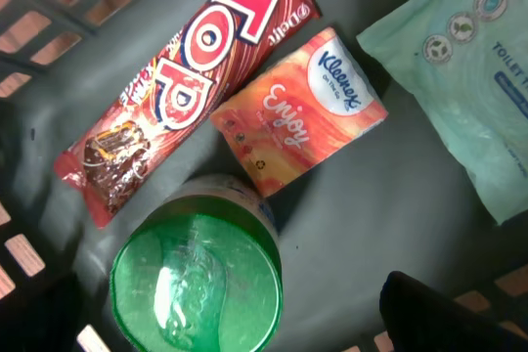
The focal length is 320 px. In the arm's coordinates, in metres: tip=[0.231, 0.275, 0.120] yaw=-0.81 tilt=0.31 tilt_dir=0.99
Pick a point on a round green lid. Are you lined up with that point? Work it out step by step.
Round green lid: pixel (197, 286)
Where the gripper would land: (228, 265)
Error right in the image ~ -0.011 m
Error up in the image ~ -0.009 m
Image right, in the arm's axes = (cos(yaw), sin(yaw)) = (cos(-0.81), sin(-0.81)) = (0.689, -0.724)
Image up, in the arm's axes = (-sin(yaw), cos(yaw)) = (0.724, 0.689)
Move = error right * image right + error up * image up = -0.011 * (0.689, -0.724) + (-0.009) * (0.724, 0.689) = (-0.014, 0.002) m
Goal = tip + move = (0.231, 0.275) + (-0.014, 0.002) = (0.217, 0.277) m
Distance to move = sqrt((-0.014)**2 + 0.002**2) = 0.014 m
Lined up (within 0.02 m)? 0.014 < 0.02, so yes
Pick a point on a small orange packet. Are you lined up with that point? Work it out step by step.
Small orange packet: pixel (309, 107)
Where the gripper would land: (228, 265)
Error right in the image ~ 0.034 m
Error up in the image ~ 0.057 m
Image right, in the arm's axes = (cos(yaw), sin(yaw)) = (cos(-0.81), sin(-0.81)) = (0.689, -0.724)
Image up, in the arm's axes = (-sin(yaw), cos(yaw)) = (0.724, 0.689)
Move = error right * image right + error up * image up = 0.034 * (0.689, -0.724) + 0.057 * (0.724, 0.689) = (0.065, 0.015) m
Goal = tip + move = (0.231, 0.275) + (0.065, 0.015) = (0.296, 0.290) m
Distance to move = sqrt(0.065**2 + 0.015**2) = 0.067 m
Lined up (within 0.02 m)? 0.067 >= 0.02, so no
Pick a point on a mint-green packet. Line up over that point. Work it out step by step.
Mint-green packet: pixel (455, 47)
Where the gripper would land: (228, 265)
Error right in the image ~ 0.103 m
Error up in the image ~ 0.086 m
Image right, in the arm's axes = (cos(yaw), sin(yaw)) = (cos(-0.81), sin(-0.81)) = (0.689, -0.724)
Image up, in the arm's axes = (-sin(yaw), cos(yaw)) = (0.724, 0.689)
Move = error right * image right + error up * image up = 0.103 * (0.689, -0.724) + 0.086 * (0.724, 0.689) = (0.133, -0.015) m
Goal = tip + move = (0.231, 0.275) + (0.133, -0.015) = (0.364, 0.260) m
Distance to move = sqrt(0.133**2 + (-0.015)**2) = 0.134 m
Lined up before the move (within 0.02 m)? 0.134 >= 0.02, so no
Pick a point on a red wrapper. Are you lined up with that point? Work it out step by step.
Red wrapper: pixel (216, 52)
Where the gripper would land: (228, 265)
Error right in the image ~ -0.011 m
Error up in the image ~ 0.085 m
Image right, in the arm's axes = (cos(yaw), sin(yaw)) = (cos(-0.81), sin(-0.81)) = (0.689, -0.724)
Image up, in the arm's axes = (-sin(yaw), cos(yaw)) = (0.724, 0.689)
Move = error right * image right + error up * image up = -0.011 * (0.689, -0.724) + 0.085 * (0.724, 0.689) = (0.054, 0.067) m
Goal = tip + move = (0.231, 0.275) + (0.054, 0.067) = (0.285, 0.342) m
Distance to move = sqrt(0.054**2 + 0.067**2) = 0.086 m
Lined up (within 0.02 m)? 0.086 >= 0.02, so no
